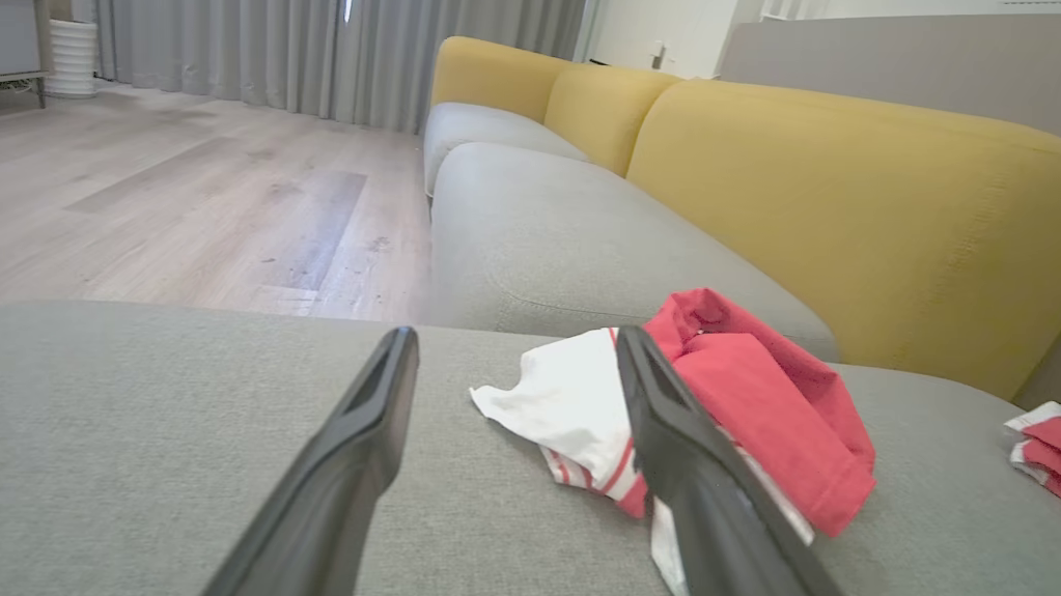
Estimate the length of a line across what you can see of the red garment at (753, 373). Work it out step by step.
Real size ≈ 18.4 cm
Endpoints: (679, 293), (867, 495)
Size in the image = √((867 - 679)² + (495 - 293)²) = 276 px
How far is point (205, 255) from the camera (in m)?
1.261
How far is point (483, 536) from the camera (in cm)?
24.2
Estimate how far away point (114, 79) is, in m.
3.038
